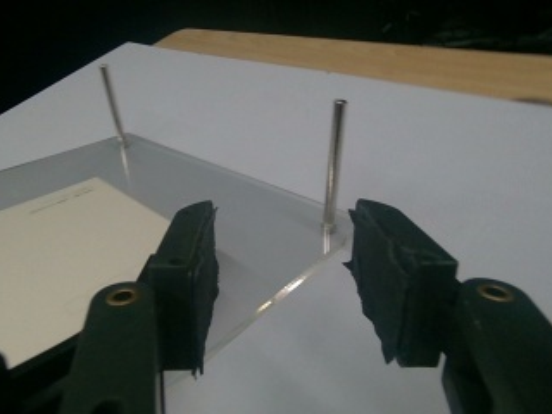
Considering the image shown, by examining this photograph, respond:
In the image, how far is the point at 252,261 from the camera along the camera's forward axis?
0.649ft

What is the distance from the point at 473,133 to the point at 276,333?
17.5cm

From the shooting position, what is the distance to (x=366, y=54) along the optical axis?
394mm

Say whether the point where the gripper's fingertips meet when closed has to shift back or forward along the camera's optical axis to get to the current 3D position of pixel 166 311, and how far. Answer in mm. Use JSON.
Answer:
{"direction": "back", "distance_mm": 42}

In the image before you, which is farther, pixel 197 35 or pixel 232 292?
pixel 197 35

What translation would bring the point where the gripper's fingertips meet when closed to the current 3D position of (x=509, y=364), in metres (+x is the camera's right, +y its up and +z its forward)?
(0.030, -0.015, -0.060)

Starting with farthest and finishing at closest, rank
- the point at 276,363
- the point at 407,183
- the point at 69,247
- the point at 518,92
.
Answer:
the point at 518,92, the point at 407,183, the point at 69,247, the point at 276,363

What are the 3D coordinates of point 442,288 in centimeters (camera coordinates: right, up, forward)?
(3.1, -1.5, 7.2)

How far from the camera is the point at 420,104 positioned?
276 mm

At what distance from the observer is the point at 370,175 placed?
0.23 m

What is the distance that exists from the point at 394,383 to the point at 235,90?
11.48 inches

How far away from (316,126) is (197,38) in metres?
0.37

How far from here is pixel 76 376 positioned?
0.158 feet

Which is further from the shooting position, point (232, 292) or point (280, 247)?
point (280, 247)

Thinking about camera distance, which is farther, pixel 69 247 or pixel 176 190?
pixel 176 190

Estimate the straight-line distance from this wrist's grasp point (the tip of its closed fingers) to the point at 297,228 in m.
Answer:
0.10

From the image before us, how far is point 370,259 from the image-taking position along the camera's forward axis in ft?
0.29

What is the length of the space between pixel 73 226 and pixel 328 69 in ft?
0.95

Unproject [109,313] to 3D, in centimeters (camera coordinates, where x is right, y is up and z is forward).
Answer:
(-2.8, -1.8, 6.1)

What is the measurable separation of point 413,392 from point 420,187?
0.11 meters

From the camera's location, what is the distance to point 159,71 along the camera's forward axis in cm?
44.7

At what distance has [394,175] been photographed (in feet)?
0.76

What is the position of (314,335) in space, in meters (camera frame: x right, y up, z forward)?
(0.017, -0.057, 0.169)

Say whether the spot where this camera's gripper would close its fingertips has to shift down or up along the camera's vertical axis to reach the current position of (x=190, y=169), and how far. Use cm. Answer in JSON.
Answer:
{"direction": "up", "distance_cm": 3.5}

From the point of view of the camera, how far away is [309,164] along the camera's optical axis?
25.5 centimetres

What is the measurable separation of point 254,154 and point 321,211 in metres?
0.08

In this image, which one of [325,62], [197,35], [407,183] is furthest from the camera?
[197,35]
